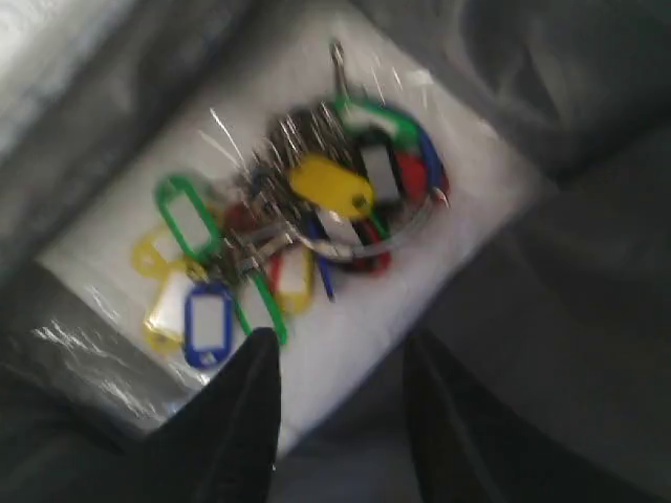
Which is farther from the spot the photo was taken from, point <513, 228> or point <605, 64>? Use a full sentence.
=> Between point <605, 64> and point <513, 228>, the one that lies farther from the camera is point <513, 228>.
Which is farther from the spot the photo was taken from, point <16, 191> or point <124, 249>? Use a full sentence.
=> Between point <124, 249> and point <16, 191>, the one that lies farther from the camera is point <124, 249>.
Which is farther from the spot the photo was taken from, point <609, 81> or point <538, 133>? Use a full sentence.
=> Between point <538, 133> and point <609, 81>, the one that lies farther from the camera is point <538, 133>.
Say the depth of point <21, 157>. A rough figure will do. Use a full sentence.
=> The photo places point <21, 157> at a depth of 177 mm.
